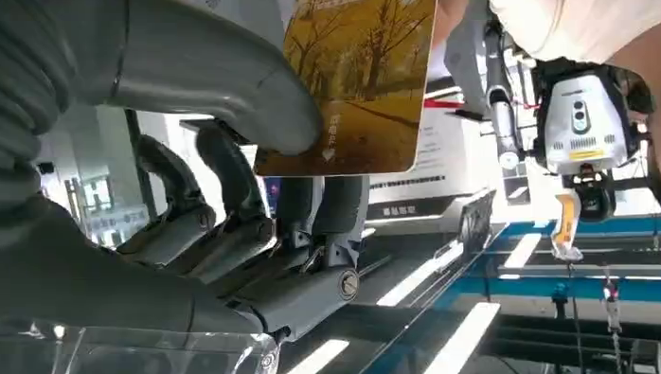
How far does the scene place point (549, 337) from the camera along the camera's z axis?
3307 mm

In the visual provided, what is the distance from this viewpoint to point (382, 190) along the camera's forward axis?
24.957 ft

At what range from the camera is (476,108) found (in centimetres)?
337.3

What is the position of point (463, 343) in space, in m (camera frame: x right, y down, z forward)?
(0.978, 1.152, 3.019)

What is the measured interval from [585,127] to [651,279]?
304.3 centimetres

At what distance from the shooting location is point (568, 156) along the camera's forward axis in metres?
1.696

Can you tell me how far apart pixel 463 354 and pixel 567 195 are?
1647 mm

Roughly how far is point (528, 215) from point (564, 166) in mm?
5473

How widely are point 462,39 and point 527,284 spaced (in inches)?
106.63

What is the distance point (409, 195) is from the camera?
7.497 m

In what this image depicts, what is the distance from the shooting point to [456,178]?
7260 millimetres

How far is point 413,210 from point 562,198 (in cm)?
580.1

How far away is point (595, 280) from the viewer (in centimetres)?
396.9

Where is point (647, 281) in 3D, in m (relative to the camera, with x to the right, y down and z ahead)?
(2.885, 0.864, 3.758)

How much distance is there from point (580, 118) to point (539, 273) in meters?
3.243

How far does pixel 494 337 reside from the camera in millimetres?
3475

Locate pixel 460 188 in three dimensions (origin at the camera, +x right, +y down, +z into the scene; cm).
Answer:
(228.3, 3.4, 725.8)

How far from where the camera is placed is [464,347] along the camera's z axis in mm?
2983
